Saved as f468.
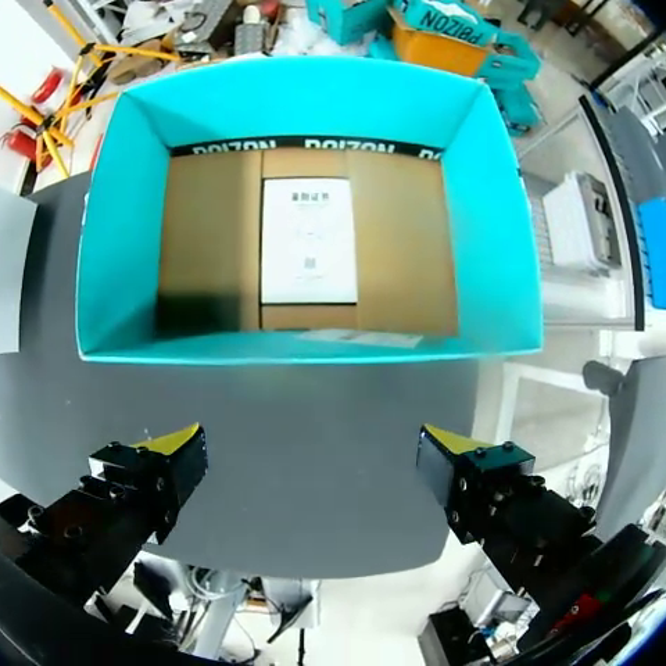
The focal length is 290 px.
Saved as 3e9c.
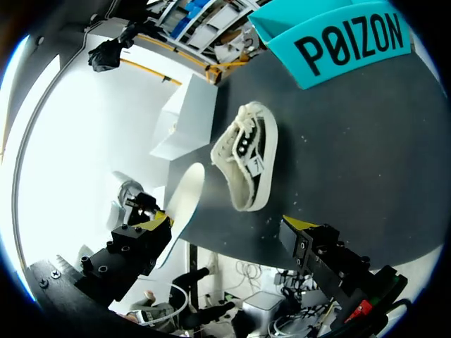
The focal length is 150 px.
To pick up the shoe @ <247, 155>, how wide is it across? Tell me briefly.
Approximately 14.1 centimeters.

